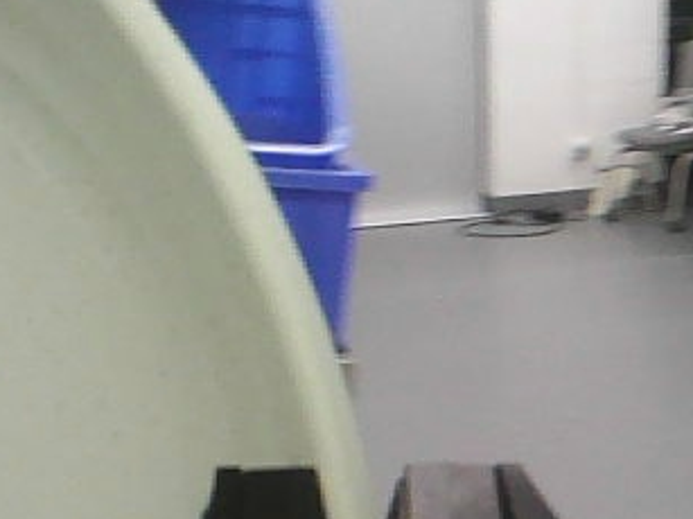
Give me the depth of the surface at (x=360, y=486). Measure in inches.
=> approx. 4.2 inches
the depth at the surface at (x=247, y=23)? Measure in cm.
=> approx. 116.7 centimetres
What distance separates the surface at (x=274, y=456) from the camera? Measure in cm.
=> approx. 12.7 centimetres
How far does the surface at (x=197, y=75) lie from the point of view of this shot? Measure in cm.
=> approx. 12.8 centimetres
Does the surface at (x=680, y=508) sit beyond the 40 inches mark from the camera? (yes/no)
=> yes
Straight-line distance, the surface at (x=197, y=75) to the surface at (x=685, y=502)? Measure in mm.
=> approx. 2247 millimetres
